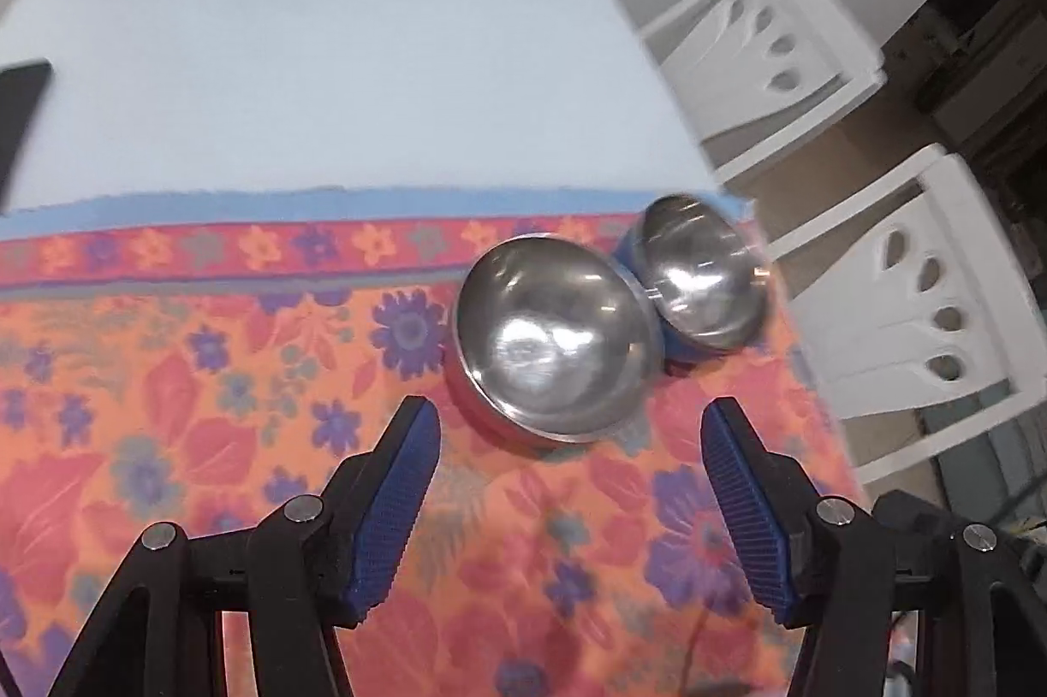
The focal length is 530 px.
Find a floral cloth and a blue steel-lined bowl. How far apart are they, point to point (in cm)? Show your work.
Floral cloth: pixel (143, 428), depth ≈ 20.6 cm
Blue steel-lined bowl: pixel (701, 282), depth ≈ 38.9 cm
Gap in the image plane ≈ 33.8 cm
Depth gap = 38.9 - 20.6 = 18.3 cm
Distance = sqrt(gap in the image plane^2 + depth gap^2) = sqrt(33.8^2 + 18.3^2) = 38.4 cm
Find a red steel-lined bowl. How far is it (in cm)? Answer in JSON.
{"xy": [550, 345], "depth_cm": 31.6}
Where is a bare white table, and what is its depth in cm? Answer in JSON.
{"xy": [314, 41], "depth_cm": 40.0}
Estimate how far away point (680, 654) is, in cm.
26.5
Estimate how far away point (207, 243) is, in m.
0.27
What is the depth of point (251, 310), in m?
0.27
